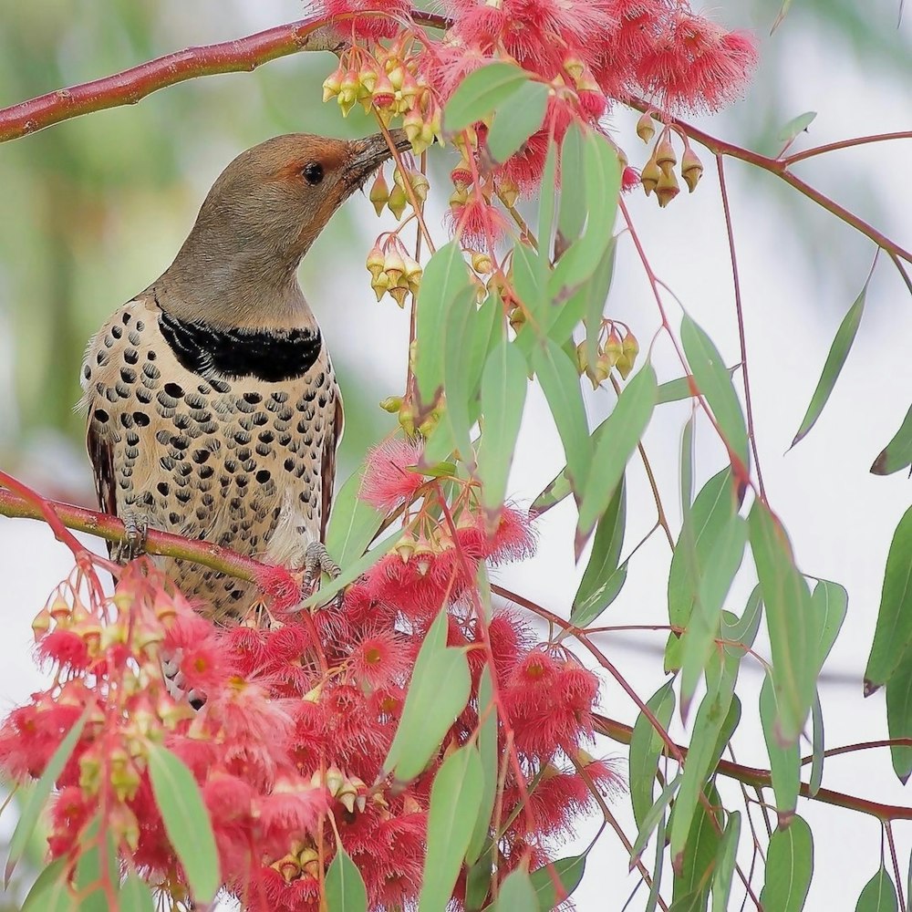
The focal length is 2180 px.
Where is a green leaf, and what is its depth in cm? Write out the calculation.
Position in the image: (786, 621)
Edges: (762, 502), (797, 738)
Apparent size = √((797 − 762)² + (738 − 502)²) = 239 px
Actual size ≈ 8.0 cm
Distance = focal length × actual size / apparent size = 2180 × 8.0 / 239 = 73.0 cm
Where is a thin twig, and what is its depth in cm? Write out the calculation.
Position in the image: (741, 322)
Edges: (719, 155), (762, 500)
Apparent size = √((762 − 719)² + (500 − 155)²) = 348 px
Actual size ≈ 12.7 cm
Distance = focal length × actual size / apparent size = 2180 × 12.7 / 348 = 79.6 cm
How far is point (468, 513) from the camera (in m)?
0.820
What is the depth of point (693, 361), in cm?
73.8
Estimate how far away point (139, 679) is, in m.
0.708
